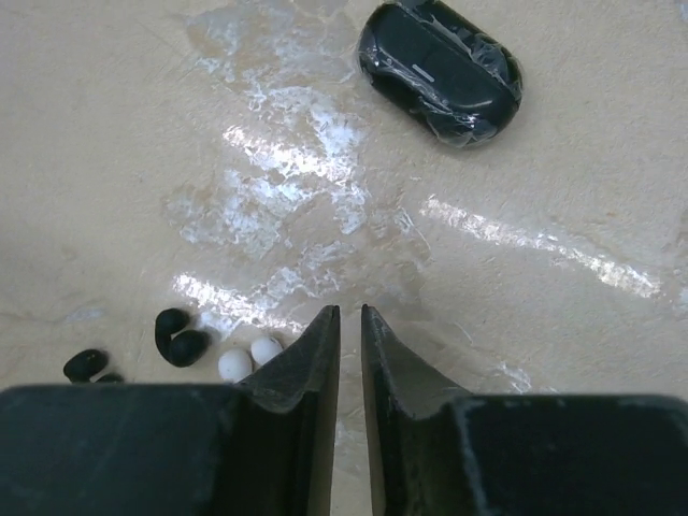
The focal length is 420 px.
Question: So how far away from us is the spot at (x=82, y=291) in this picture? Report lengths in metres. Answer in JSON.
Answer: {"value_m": 0.206}

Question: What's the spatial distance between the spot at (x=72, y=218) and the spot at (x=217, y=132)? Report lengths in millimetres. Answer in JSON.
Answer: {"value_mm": 87}

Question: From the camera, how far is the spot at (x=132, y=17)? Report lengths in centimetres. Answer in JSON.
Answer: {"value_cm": 20.2}

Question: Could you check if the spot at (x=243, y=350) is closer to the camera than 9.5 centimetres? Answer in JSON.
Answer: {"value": false}

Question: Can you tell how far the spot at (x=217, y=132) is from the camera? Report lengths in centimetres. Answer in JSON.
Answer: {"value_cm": 19.3}

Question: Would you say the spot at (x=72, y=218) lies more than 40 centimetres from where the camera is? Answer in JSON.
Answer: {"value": false}

